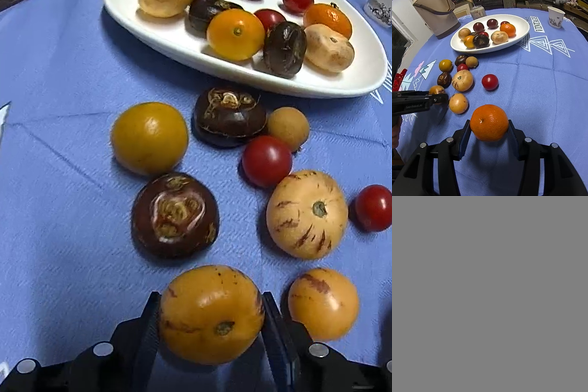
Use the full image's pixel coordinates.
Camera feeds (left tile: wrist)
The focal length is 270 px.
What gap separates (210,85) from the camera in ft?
0.554

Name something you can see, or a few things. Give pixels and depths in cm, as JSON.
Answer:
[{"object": "striped pale fruit", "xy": [306, 213], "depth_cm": 11.7}, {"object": "small tan fruit", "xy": [288, 127], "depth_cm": 14.0}, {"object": "yellow fruit", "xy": [149, 138], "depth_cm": 11.5}, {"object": "smaller pale fruit", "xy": [323, 303], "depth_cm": 10.7}, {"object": "white oval plate", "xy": [362, 78], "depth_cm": 17.4}, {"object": "yellow-orange speckled fruit", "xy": [211, 315], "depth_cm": 8.7}]

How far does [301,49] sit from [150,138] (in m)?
0.121

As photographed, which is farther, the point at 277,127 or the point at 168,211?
the point at 277,127

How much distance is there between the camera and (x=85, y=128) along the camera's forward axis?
0.148 metres

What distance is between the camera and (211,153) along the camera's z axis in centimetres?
15.2

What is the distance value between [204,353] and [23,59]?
237 millimetres

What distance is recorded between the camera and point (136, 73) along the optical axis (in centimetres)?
16.6

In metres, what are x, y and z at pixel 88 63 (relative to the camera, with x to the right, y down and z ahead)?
(-0.077, -0.097, 0.166)

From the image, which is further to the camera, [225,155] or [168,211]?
[225,155]

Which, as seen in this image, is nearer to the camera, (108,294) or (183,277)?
(183,277)

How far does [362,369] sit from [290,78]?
7.18 inches

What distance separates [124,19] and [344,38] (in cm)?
16.3

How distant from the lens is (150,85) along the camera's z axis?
163 mm

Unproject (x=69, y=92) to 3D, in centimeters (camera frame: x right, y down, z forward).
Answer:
(-8.4, -7.1, 15.6)

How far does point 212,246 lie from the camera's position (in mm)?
135

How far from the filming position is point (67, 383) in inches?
2.37

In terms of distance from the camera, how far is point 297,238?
0.114m
